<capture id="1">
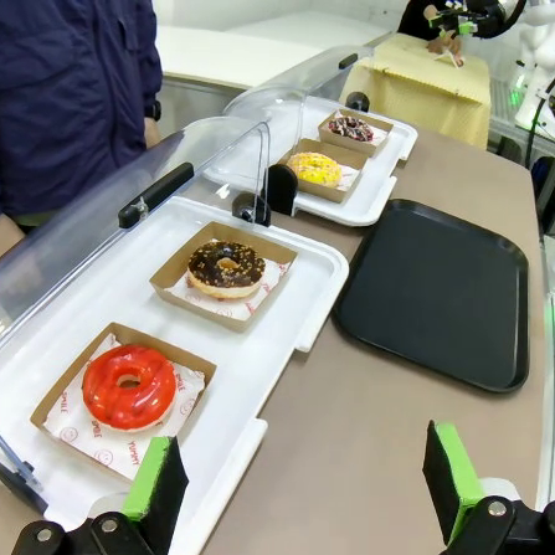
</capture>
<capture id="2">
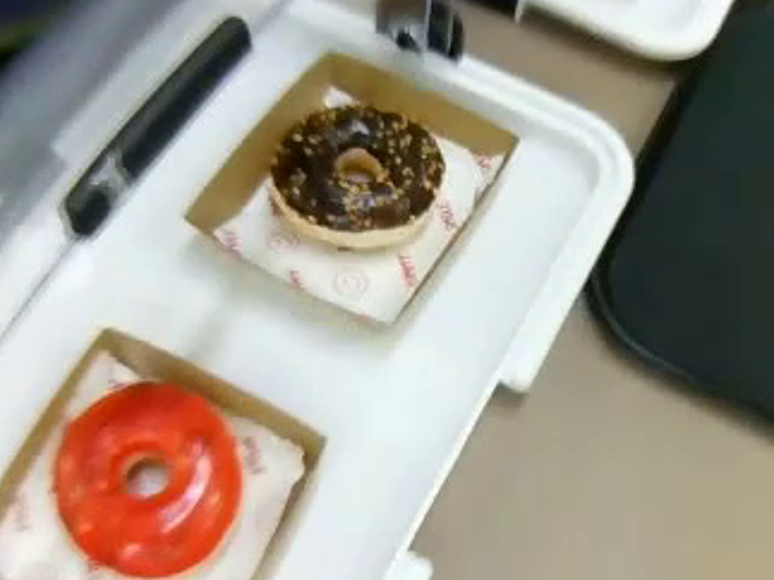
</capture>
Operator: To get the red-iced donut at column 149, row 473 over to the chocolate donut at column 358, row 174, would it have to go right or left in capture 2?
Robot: right
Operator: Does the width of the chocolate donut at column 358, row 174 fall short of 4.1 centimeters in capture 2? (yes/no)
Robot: no
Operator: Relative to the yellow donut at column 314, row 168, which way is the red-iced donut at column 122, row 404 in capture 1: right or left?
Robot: left
